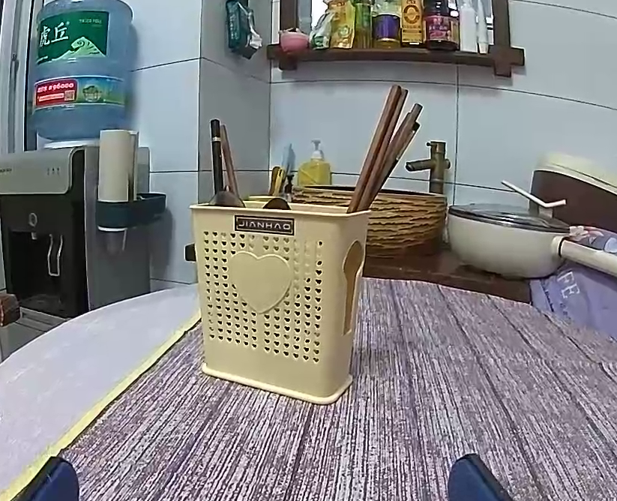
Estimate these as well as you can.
Query: From the camera, how far is point <177, 307>?
Result: 0.59 metres
Query: 3 metres — is point <244, 178> closer than that to the camera? Answer yes or no.
Result: yes
Query: Which is farther from the spot the photo was taken from, point <36, 145> or point <585, 418>?
Result: point <36, 145>
